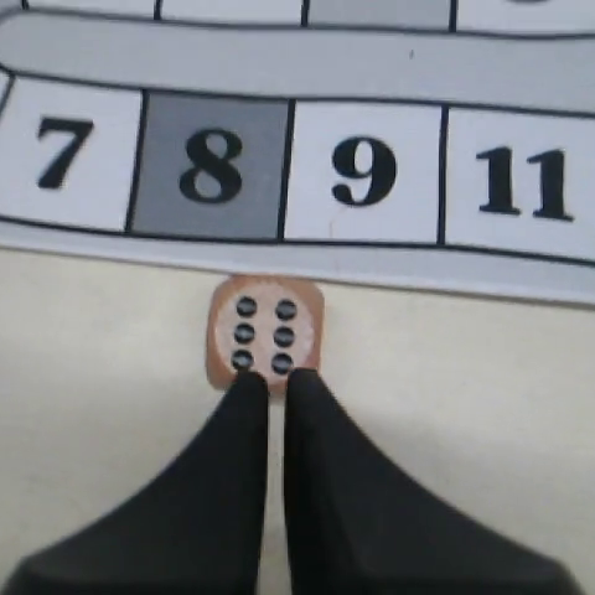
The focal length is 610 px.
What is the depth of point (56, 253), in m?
0.187
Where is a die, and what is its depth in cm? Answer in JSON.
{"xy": [267, 331], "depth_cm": 15.2}
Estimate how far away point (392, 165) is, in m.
0.184
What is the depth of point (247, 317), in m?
0.153
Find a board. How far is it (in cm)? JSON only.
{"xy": [233, 50], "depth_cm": 19.5}
